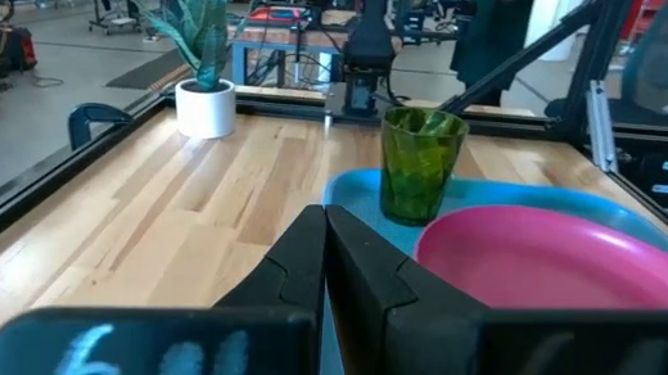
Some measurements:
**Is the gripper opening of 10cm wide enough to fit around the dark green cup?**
yes

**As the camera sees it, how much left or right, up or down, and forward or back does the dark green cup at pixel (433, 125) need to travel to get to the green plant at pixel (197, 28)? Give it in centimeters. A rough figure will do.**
left by 30cm / up by 15cm / forward by 13cm

